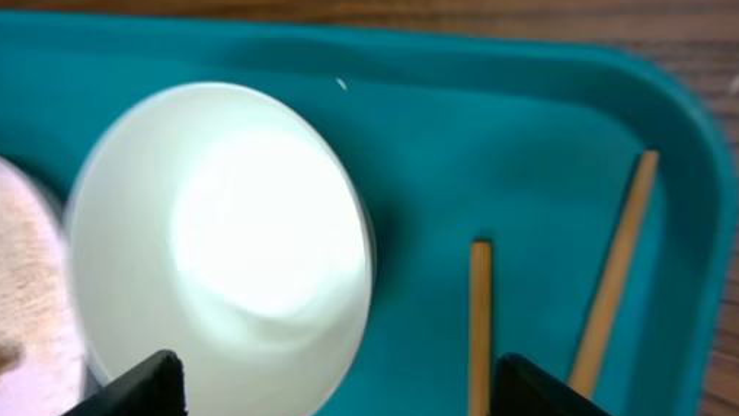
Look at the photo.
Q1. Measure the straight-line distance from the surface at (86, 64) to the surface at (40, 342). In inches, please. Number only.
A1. 5.8

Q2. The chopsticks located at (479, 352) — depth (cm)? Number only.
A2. 17.3

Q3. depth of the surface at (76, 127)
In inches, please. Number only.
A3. 9.3

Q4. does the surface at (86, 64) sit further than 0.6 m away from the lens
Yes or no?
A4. No

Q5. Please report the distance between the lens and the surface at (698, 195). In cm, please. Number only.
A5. 14.7

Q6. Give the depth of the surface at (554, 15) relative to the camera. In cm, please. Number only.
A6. 17.1

